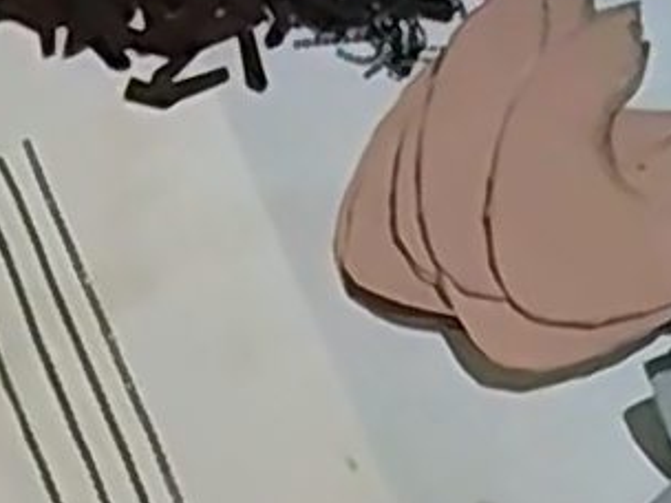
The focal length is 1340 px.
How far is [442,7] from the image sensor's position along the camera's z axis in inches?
29.83

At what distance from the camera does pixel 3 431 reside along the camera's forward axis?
659 millimetres

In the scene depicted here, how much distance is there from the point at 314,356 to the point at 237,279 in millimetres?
59

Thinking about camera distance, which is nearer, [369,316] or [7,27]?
[369,316]

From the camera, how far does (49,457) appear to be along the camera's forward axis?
0.657m

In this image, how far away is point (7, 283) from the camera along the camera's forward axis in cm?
69.4

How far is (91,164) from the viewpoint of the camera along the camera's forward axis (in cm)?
72.8

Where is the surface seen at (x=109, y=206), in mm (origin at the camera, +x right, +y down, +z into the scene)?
(-121, -24, 719)

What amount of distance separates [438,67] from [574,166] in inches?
3.65

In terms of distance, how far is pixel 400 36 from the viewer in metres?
0.755

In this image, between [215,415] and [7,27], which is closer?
[215,415]

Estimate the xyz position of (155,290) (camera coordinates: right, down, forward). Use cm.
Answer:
(-9.4, 2.0, 69.7)

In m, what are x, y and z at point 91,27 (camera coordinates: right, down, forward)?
(-0.138, -0.126, 0.756)

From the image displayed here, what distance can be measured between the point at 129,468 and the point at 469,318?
185mm

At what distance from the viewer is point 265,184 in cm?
72.4

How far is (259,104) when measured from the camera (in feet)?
2.446

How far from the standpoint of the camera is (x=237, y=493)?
65.2 cm

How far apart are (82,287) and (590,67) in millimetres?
295

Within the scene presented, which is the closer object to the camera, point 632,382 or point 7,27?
point 632,382

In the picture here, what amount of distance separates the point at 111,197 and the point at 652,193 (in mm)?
285

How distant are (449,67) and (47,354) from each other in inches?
10.26
